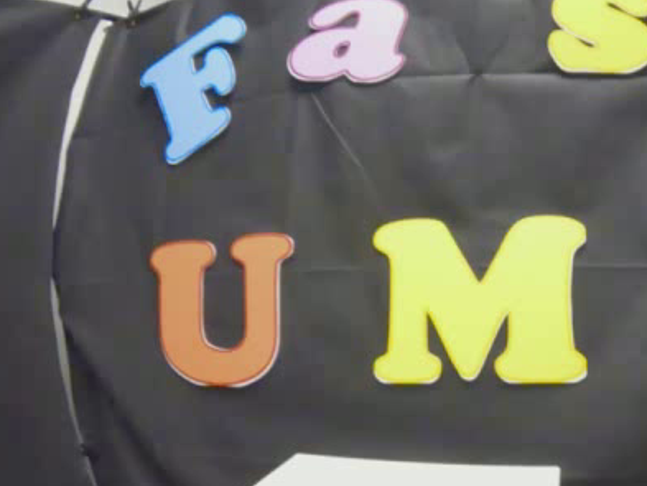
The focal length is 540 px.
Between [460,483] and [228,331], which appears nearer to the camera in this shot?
[460,483]

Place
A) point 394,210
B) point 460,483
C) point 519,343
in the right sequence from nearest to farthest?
point 460,483
point 519,343
point 394,210

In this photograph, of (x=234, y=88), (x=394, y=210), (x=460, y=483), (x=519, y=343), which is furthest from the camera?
(x=234, y=88)

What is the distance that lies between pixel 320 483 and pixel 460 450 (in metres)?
0.270

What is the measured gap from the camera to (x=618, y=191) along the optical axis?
739 millimetres

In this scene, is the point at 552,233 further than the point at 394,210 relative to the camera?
No

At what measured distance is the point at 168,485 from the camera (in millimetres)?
1012

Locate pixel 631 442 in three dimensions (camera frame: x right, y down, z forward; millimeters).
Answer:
(468, 348, 658)

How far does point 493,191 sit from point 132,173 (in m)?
0.761

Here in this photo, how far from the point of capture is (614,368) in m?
0.694

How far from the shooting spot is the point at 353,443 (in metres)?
0.856

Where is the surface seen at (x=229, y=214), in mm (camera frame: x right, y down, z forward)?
(-180, -65, 995)

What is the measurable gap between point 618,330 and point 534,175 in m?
0.317

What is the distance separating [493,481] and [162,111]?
1027 millimetres

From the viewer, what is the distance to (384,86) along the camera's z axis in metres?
0.919

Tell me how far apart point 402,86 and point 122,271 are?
0.687 metres

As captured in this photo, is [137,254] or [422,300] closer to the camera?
[422,300]

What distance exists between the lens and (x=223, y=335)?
38.44 inches

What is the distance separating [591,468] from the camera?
681mm

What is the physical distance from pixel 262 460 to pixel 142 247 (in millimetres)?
536

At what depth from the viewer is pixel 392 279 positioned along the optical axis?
87.3 centimetres

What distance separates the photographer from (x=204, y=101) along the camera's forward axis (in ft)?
3.446

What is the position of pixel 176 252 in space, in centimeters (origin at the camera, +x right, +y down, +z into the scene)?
(-29.7, 0.7, 103.7)
